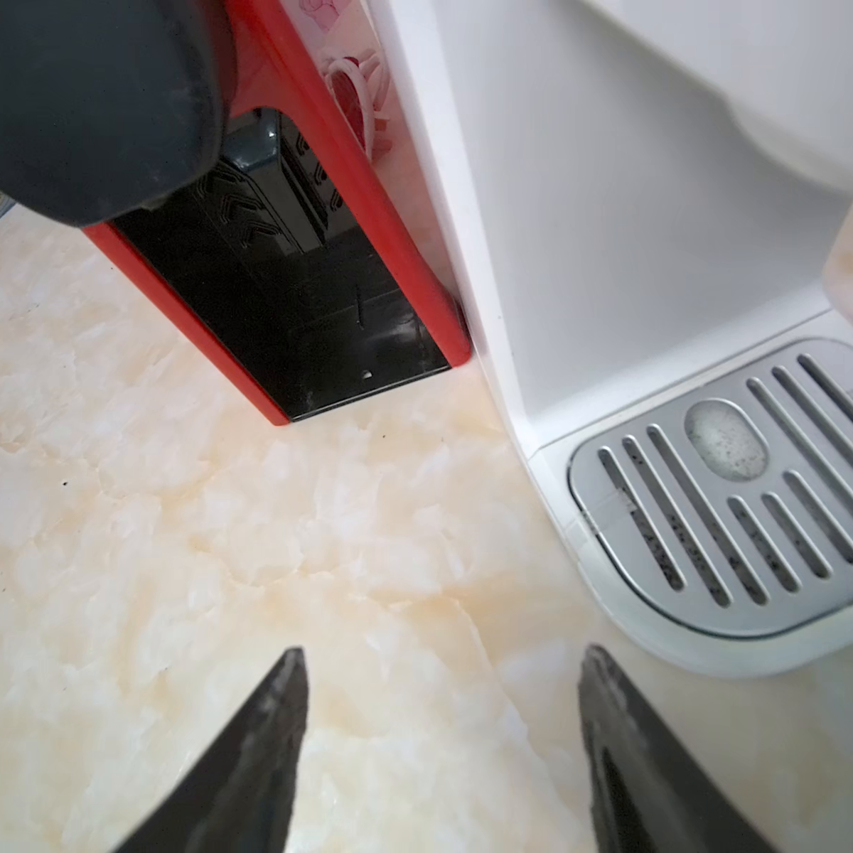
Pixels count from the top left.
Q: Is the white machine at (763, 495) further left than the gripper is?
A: No.
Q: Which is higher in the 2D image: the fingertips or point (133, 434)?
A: Point (133, 434).
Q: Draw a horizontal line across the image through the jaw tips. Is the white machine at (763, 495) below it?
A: No.
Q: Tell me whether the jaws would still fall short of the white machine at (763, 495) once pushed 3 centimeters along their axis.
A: Yes.
